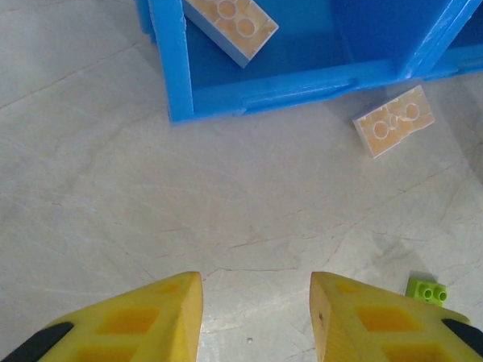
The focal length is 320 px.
(1) to avoid bumping into the blue bin at pixel (356,31), should the gripper go left or right?
Solution: left
(2) I need the lime green lego at pixel (427,291) lined up with the gripper without moving the gripper. Should I move it left or right, as it appears in the image?
Solution: left
(3) In the displayed image, does the blue bin at pixel (356,31) lie down or up relative to the lime green lego at pixel (427,291)?
Solution: up
(4) After the gripper moves 20 cm in its pointing direction, are the fingertips short of the point level with the lime green lego at pixel (427,291)?
Solution: no
